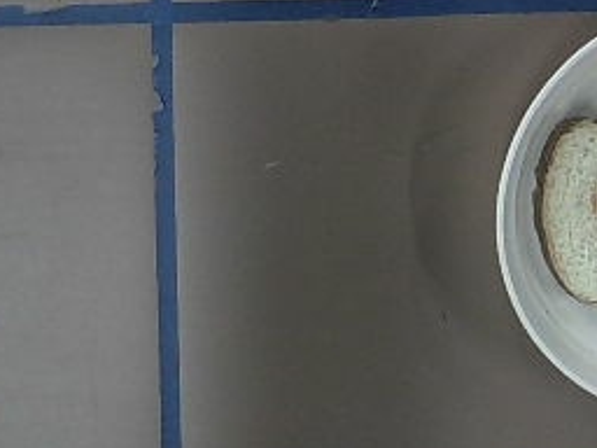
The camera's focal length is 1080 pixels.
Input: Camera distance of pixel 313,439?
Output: It's roughly 55.0 centimeters from the lens.
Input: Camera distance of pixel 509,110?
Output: It's roughly 53.0 centimeters from the lens.
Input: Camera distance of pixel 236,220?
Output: It's roughly 52.6 centimeters from the lens.
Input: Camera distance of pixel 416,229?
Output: It's roughly 53.6 centimeters from the lens.
